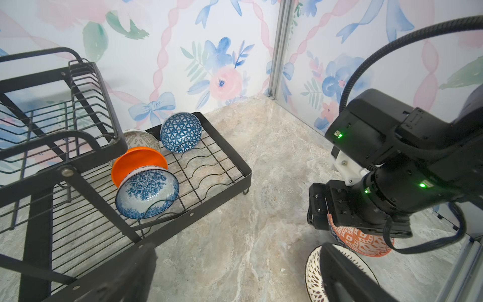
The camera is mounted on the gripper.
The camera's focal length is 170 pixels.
**Would you need to add to the plain orange bowl @ (139, 156)'s x-coordinate to reach the centre's x?
(A) yes (B) no**
A

**Suppose the plain orange bowl @ (139, 156) moved straight down the image without any sideways drift. Would it end up in the right half of the frame?
(A) no (B) yes**
A

